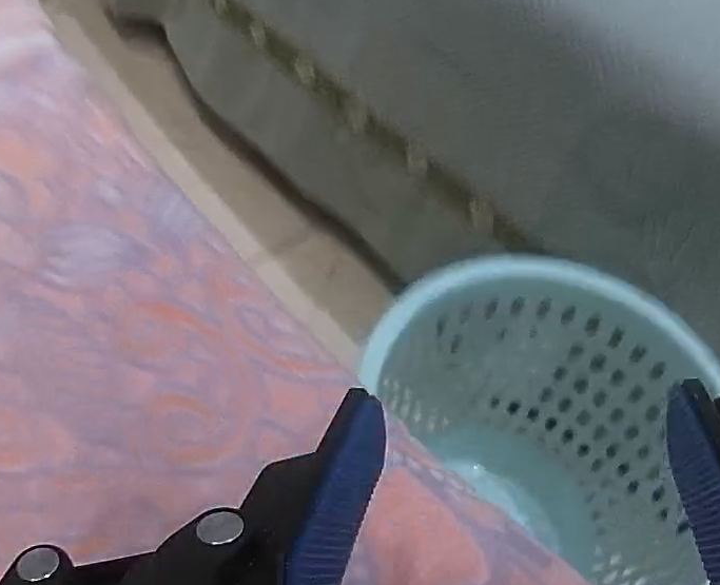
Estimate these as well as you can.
the sofa at 635,47 observed depth (metres): 0.383
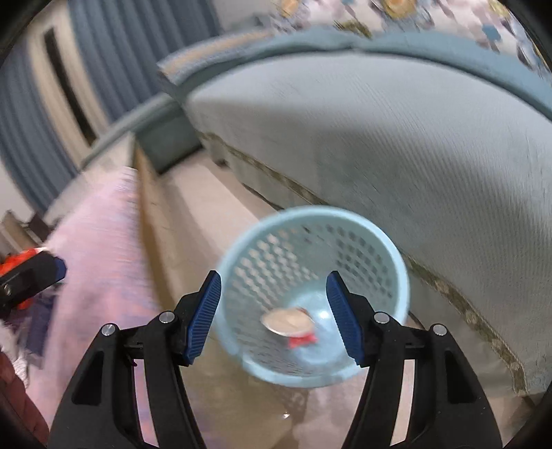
point 244,344 observed depth (metres): 0.251
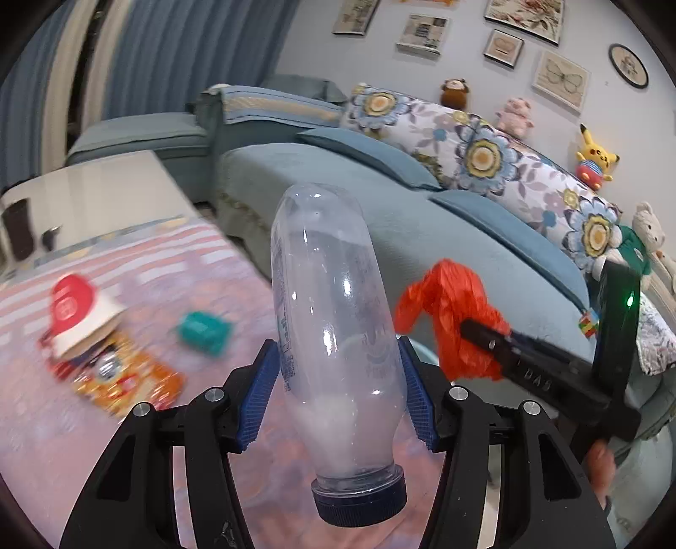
point 407,280 observed depth (metres): 0.541
